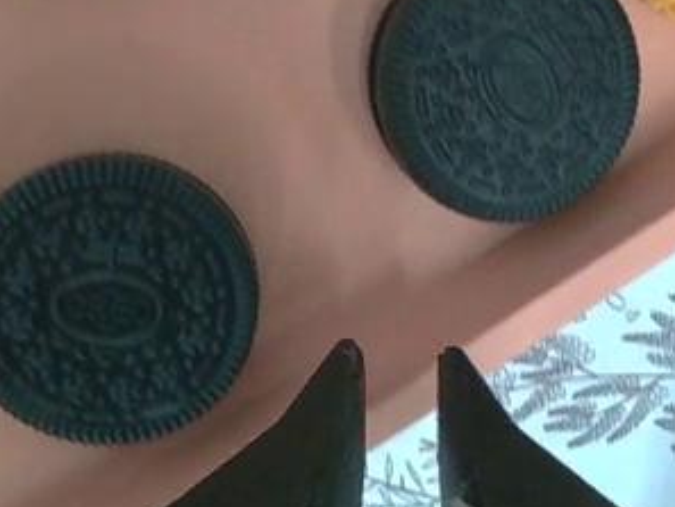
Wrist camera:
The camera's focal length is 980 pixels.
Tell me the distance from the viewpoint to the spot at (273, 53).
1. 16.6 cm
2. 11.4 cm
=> 1
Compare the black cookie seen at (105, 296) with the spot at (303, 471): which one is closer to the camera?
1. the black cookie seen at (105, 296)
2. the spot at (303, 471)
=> 2
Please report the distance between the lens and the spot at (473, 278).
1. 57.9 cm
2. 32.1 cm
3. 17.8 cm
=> 3
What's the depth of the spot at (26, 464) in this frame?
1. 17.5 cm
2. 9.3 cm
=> 1
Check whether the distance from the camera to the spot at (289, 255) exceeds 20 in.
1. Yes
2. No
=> 2
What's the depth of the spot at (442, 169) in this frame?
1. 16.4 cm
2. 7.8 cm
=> 1
